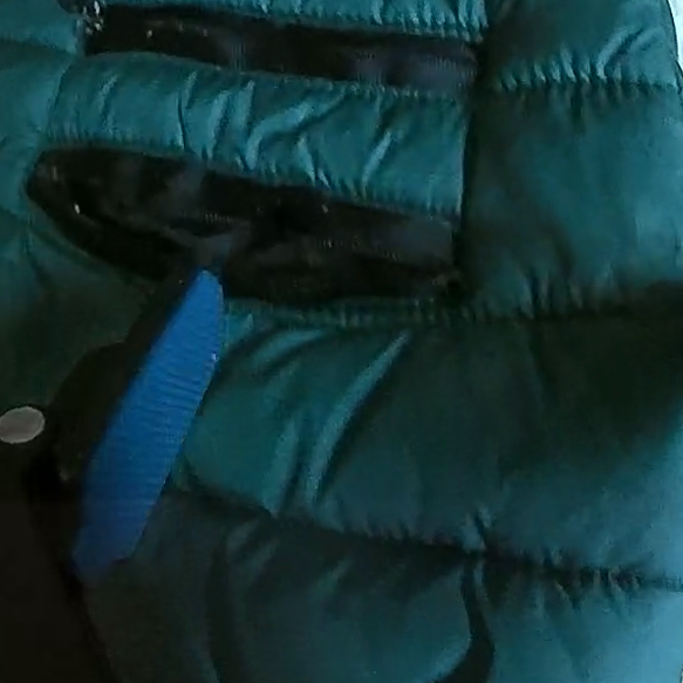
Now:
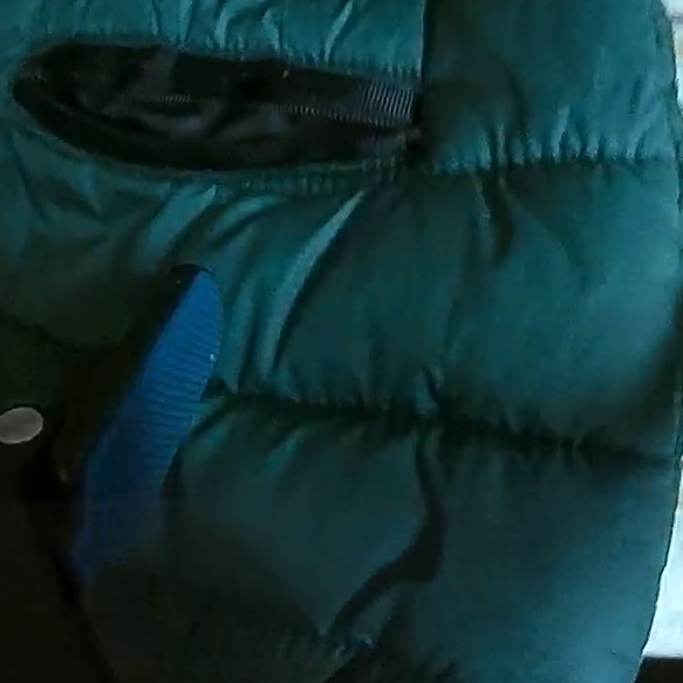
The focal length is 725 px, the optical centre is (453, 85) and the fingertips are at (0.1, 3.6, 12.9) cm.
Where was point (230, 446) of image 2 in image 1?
[275, 569]
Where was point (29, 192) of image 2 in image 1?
[48, 299]
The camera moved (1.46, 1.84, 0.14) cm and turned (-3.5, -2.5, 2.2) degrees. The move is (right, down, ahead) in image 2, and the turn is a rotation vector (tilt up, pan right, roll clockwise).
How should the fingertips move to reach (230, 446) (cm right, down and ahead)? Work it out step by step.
In image 1: (275, 569)
Lens distortion: noticeable, but triangulation still works here
With the camera's turn undone = (275, 569) rotated by (3.5, 2.5, -2.2) degrees = (331, 509)
Disparity in x = 331 - 230 = 101 px
Pixels from centre = 331 - 453 = -122 px
Depth = (focal length × move right - pixels from centre × move ahead) / disparity = (725 × 1.46 - (-122) × 0.14) / 101 = (1058.5 - (-17.08)) / 101 = 1075.58 / 101 = 10.6 cm
Right of the camera ≈ -3.8 cm
Down from the camera ≈ 6.0 cm
From the fingertips = (right, down, depth) - fingertips = (-3.8, 6.0, 10.6) - (0.1, 3.6, 12.9) = (-3.9, 2.4, -2.3) cm
Is that point where the fingertips would close? maybe
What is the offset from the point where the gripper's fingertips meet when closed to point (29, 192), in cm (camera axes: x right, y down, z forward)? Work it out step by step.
In image 1: (48, 299)
Lens distortion: noticeable, but triangulation still works here
With the camera's turn undone = (48, 299) rotated by (3.5, 2.5, -2.2) degrees = (102, 262)
Disparity in x = 102 - 29 = 73 px
Pixels from centre = 102 - 453 = -351 px
Depth = (focal length × move right - pixels from centre × move ahead) / disparity = (725 × 1.46 - (-351) × 0.14) / 73 = (1058.5 - (-49.14)) / 73 = 1107.64 / 73 = 15.2 cm
Right of the camera ≈ -10.2 cm
Down from the camera ≈ 2.6 cm
From the fingertips = (right, down, depth) - fingertips = (-10.2, 2.6, 15.2) - (0.1, 3.6, 12.9) = (-10.3, -1.0, 2.3) cm
Is that point where the fingertips would close? no
